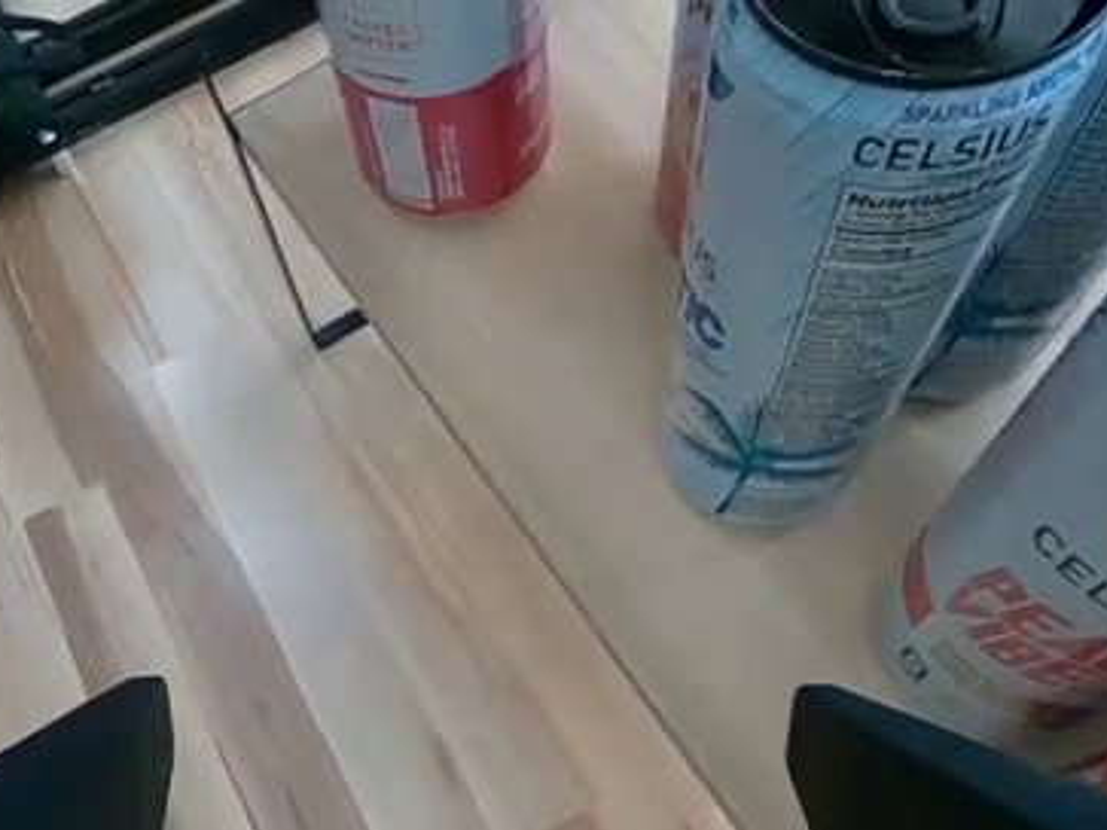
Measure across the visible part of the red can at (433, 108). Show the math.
Actual size ≈ 6.2 cm
Opposite edges: (346, 108), (547, 108)
Size in pixels = 547 - 346 = 201 px
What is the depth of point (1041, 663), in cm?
19.2
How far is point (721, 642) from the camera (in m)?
0.266
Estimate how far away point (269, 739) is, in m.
0.428
